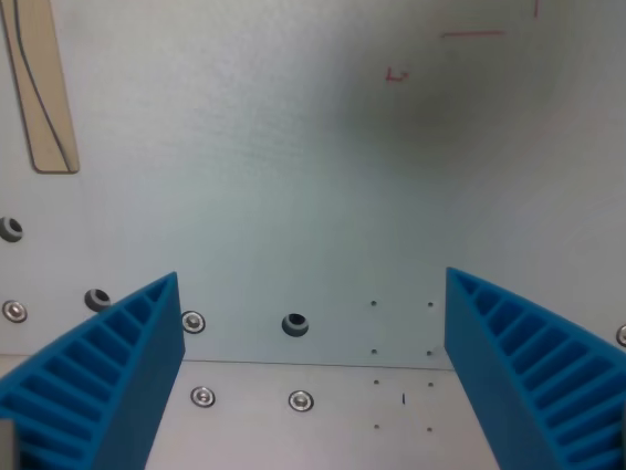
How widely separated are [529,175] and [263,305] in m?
0.21

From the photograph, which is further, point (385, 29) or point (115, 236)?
point (115, 236)

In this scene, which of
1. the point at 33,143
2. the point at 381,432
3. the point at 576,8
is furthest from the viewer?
the point at 381,432

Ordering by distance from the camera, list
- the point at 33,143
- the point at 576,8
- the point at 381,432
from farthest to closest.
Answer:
the point at 381,432 > the point at 33,143 > the point at 576,8

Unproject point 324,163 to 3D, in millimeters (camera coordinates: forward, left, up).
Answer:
(457, -8, 49)

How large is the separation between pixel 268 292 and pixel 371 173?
12.5 centimetres

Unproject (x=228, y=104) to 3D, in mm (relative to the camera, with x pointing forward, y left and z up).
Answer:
(445, 56, 87)

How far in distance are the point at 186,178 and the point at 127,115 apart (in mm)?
58

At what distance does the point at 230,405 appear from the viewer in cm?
56.4

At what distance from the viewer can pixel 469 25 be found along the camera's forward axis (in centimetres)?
40.7

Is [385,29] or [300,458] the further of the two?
[300,458]

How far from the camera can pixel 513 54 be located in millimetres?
412

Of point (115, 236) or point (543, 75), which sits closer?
point (543, 75)

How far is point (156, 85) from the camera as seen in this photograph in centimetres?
44.5

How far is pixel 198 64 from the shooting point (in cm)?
43.5

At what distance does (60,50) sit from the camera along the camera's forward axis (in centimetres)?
44.1

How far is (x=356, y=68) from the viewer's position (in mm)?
425

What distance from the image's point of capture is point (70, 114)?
1.510ft

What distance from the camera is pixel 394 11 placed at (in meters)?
0.41

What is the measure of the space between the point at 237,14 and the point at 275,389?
0.974ft

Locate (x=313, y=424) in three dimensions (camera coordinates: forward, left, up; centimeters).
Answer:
(56.3, 0.0, -15.9)

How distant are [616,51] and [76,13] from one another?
0.33 metres

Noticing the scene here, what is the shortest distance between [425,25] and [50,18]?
23.8cm
